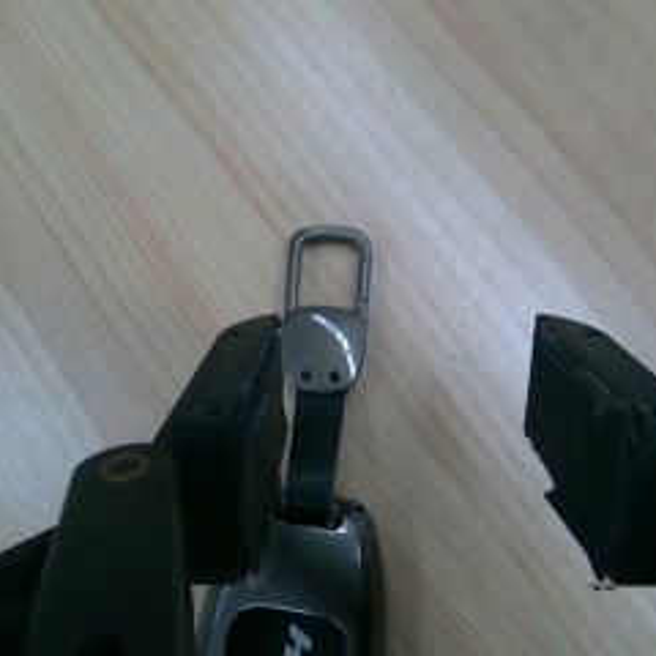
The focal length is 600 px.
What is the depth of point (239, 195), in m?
0.159
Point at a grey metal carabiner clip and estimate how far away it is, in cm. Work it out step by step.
Position in the image: (323, 332)
Edge pixels: (321, 392), (332, 229)
Span in the image = sqrt((332 - 321)^2 + (392 - 229)^2) = 163 px
Real span ≈ 4.2 cm
Depth = focal length * real span / span in the image = 600 * 4.2 / 163 = 15.5 cm
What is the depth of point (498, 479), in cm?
14.6
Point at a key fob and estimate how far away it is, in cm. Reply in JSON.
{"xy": [304, 608], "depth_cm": 12.6}
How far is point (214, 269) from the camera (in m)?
0.156
